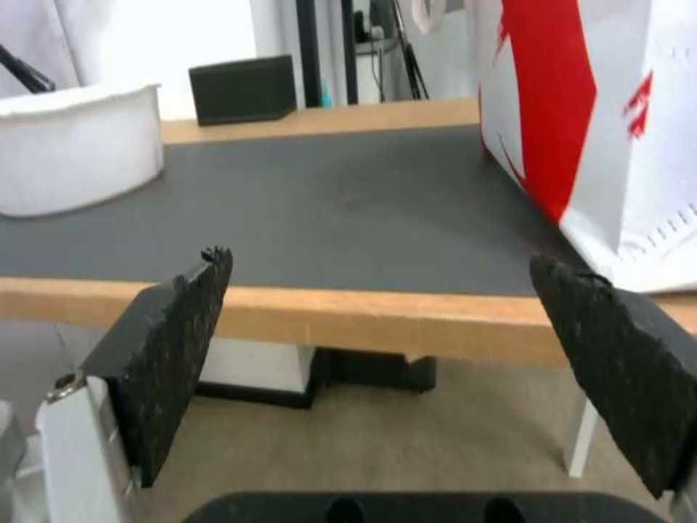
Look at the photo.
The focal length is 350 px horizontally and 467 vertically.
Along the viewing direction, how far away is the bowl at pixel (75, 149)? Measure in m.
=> 0.394
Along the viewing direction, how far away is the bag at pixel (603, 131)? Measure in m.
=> 0.189
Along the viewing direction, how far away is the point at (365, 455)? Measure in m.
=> 1.137
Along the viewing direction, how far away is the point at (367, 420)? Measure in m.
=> 1.229
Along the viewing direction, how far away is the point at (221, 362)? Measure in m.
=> 1.367
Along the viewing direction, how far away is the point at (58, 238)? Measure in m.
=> 0.375
